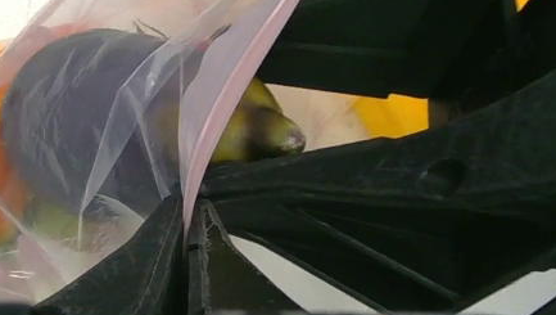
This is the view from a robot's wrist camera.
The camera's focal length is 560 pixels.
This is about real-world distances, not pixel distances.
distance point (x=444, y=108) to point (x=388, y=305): 67 millimeters.
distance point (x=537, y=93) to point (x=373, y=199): 39 millimeters.
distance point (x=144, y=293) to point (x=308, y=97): 365 millimeters.
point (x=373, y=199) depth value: 125 millimeters.
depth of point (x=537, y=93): 104 millimeters.
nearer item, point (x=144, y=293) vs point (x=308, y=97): Point (x=144, y=293).
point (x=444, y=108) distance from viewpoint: 188 millimeters.
